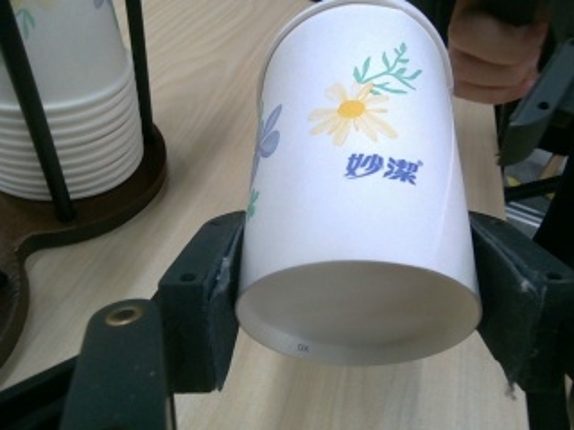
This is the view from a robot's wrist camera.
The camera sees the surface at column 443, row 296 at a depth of 69 millimetres.
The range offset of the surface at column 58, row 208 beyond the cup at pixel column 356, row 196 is 109 millimetres.
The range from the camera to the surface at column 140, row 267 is 186 millimetres.
